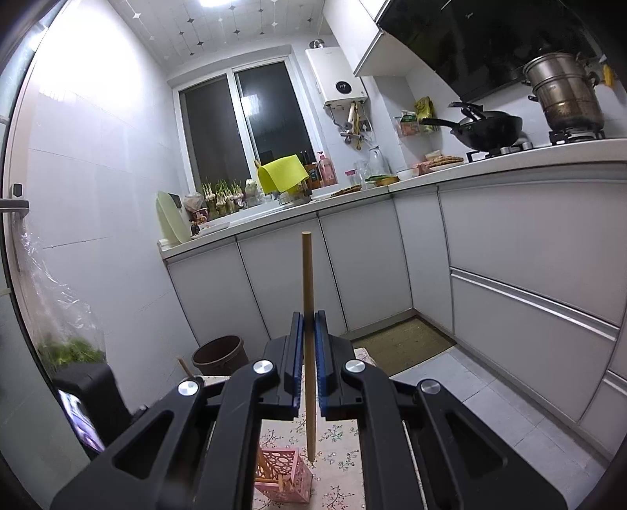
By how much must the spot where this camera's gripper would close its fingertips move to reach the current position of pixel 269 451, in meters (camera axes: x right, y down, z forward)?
(-0.067, 0.276, 0.170)

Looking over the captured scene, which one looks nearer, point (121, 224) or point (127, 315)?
point (127, 315)

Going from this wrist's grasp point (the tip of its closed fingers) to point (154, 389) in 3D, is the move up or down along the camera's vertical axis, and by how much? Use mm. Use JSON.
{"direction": "down", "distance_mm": 430}

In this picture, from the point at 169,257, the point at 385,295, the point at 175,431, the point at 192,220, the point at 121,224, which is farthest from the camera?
the point at 192,220

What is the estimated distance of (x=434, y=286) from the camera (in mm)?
991

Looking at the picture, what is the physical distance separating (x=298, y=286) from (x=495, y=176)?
0.947 meters

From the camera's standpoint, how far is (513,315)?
52.5 centimetres

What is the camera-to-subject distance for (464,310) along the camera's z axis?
79.3 centimetres

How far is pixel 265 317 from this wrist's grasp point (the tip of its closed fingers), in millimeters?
1088

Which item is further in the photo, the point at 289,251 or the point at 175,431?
the point at 289,251

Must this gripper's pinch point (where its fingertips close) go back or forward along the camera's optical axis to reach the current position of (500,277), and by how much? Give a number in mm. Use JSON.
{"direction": "forward", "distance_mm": 438}

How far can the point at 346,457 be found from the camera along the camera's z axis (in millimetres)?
334

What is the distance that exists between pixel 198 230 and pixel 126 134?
81.3 cm

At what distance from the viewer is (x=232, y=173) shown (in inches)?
65.51

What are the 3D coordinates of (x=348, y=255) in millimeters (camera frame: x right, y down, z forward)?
(190, -19, 1170)

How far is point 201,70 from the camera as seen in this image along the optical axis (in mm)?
1388

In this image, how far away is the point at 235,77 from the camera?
5.057ft

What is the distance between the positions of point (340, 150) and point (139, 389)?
178.2 cm

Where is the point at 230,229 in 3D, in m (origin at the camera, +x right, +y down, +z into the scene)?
(-0.367, -0.141, 1.072)

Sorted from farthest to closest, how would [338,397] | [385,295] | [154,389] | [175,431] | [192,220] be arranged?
[192,220]
[385,295]
[154,389]
[338,397]
[175,431]

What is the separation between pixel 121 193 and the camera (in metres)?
0.763

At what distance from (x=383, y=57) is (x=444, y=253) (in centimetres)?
117.7

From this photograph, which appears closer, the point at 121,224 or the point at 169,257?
the point at 121,224

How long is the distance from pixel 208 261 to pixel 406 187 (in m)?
0.969

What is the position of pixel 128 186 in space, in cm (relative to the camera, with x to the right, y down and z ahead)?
(-81.2, -32.9, 82.5)

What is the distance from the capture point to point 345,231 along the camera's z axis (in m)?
1.148

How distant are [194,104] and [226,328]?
1.786m
